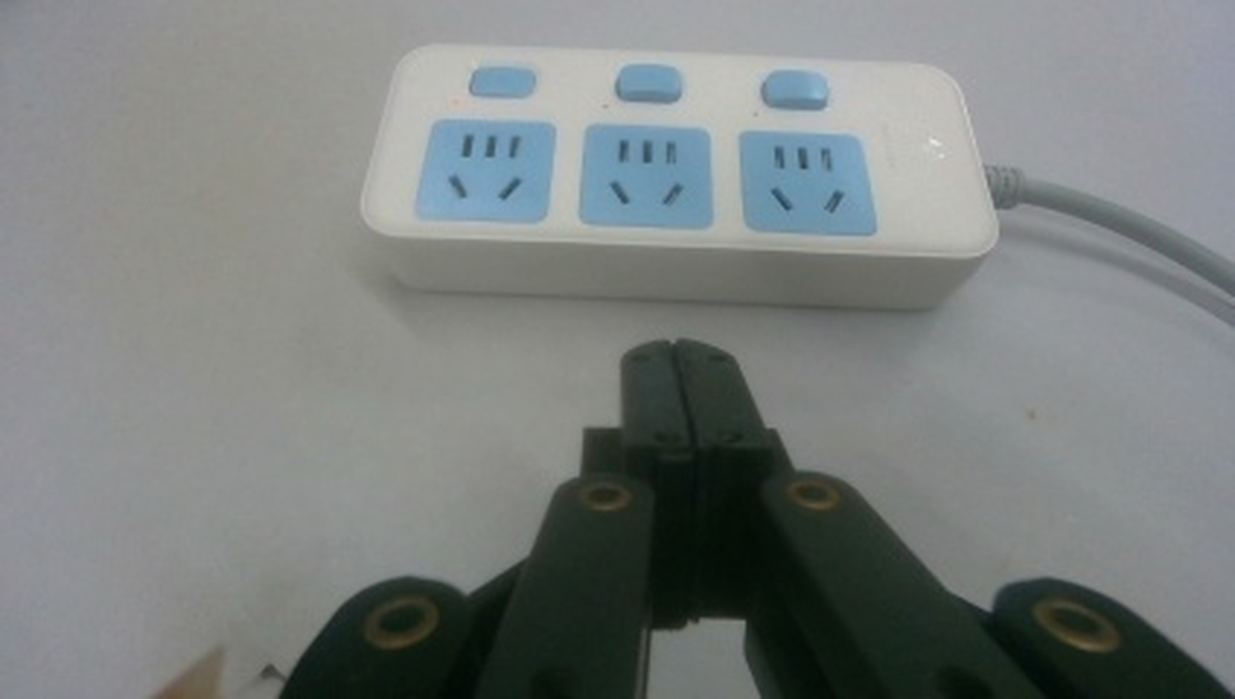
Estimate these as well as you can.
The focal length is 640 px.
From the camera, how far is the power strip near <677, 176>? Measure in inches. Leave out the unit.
6.6
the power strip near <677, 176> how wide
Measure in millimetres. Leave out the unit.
73
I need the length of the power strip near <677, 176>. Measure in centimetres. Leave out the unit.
16.4
